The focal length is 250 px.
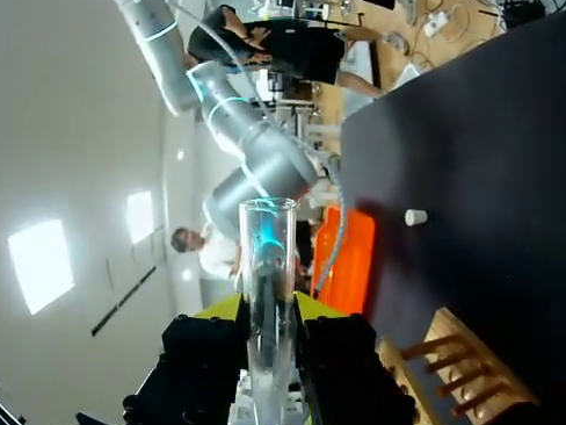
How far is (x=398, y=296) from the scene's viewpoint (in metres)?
0.359

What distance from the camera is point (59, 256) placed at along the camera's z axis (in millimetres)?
1293

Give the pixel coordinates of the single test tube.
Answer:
[266,261]

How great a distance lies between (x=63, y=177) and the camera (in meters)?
1.418

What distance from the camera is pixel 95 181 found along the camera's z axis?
6.262 feet

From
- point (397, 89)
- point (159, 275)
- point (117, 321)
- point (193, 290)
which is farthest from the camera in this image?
point (193, 290)

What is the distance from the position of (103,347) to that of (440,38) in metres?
3.749

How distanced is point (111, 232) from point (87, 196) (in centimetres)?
57.7

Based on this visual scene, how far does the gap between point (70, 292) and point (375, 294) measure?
2.294 meters

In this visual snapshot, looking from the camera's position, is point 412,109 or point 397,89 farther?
point 397,89

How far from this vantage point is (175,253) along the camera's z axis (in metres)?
4.068

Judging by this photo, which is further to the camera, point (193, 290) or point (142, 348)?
point (193, 290)

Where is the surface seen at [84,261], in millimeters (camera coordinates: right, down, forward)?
(-1822, 485, 1700)

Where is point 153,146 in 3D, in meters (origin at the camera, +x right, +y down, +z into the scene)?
(-1.940, -0.982, 3.258)

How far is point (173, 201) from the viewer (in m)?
3.997

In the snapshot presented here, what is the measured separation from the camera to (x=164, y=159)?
3.524 metres

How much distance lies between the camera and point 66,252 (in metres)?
1.463

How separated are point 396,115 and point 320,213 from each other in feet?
11.911
